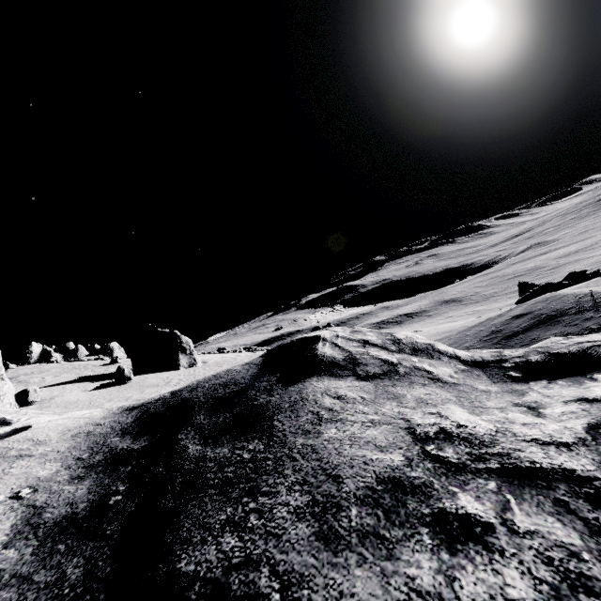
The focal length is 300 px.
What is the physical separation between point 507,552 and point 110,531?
12.0ft

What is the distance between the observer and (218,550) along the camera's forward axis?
2.46m

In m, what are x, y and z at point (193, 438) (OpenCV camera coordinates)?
(-1.49, 1.93, 4.21)

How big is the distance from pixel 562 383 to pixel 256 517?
450cm

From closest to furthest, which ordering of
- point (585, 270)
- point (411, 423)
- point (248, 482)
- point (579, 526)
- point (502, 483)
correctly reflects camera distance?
point (579, 526)
point (502, 483)
point (248, 482)
point (411, 423)
point (585, 270)

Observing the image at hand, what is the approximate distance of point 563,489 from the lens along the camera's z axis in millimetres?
2477

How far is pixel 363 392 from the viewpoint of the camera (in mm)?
4254

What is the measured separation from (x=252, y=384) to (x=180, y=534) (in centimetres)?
246

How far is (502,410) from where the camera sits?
12.6ft

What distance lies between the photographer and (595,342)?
4.93 m

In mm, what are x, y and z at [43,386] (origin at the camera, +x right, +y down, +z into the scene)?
(-11151, 3731, 13047)

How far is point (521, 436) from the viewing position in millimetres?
3113

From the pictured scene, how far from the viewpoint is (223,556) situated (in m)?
2.40

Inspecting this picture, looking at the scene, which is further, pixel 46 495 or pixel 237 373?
pixel 237 373

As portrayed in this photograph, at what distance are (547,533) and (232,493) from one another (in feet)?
8.56

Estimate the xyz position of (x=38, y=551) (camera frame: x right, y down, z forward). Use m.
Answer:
(-2.79, 2.68, 3.20)

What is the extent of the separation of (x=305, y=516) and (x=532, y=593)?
1.54 m

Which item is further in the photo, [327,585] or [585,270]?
[585,270]

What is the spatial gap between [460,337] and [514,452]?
25.3 feet

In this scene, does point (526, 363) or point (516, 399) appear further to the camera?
point (526, 363)

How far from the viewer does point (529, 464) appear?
8.91 feet

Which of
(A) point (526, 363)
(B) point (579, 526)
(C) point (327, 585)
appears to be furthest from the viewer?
(A) point (526, 363)

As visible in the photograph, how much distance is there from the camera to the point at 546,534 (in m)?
2.18
